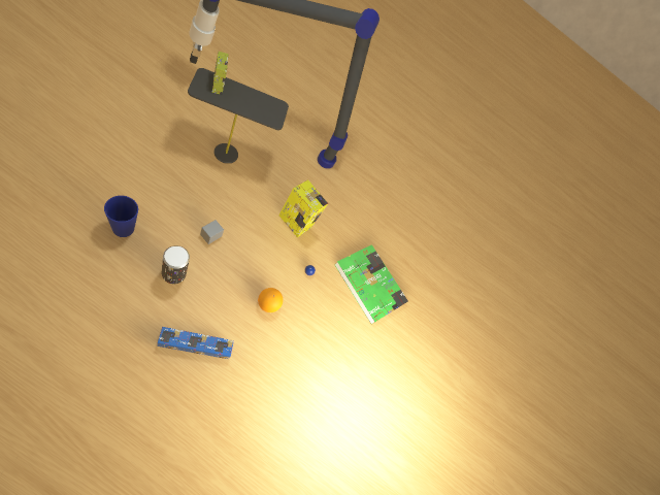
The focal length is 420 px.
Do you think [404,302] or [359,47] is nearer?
[359,47]

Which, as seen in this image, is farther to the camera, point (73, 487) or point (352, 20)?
point (352, 20)

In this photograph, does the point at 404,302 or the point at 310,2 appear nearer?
the point at 310,2

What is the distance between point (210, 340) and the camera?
3.694ft

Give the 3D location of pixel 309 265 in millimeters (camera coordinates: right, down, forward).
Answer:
(-64, 57, 1342)

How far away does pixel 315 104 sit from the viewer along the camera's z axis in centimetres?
170.0

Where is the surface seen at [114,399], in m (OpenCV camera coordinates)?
(-0.519, 0.367, 1.022)

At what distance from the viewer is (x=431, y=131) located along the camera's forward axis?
1897 millimetres

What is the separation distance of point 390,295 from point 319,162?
0.554 meters

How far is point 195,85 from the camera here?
3.879ft

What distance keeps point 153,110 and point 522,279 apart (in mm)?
1513

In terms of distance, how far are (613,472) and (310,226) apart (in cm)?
134.5

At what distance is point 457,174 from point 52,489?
5.560 feet

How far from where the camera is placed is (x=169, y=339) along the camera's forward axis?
1.090 meters

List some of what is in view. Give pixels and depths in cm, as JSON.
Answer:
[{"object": "box", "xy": [195, 342], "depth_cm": 110.9}, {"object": "block", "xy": [211, 231], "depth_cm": 124.9}, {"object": "book", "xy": [371, 284], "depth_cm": 140.1}, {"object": "cup", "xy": [122, 212], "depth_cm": 118.6}]

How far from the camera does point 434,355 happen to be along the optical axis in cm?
140.3

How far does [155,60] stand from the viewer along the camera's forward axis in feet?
4.933

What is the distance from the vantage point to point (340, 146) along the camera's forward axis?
1.468m
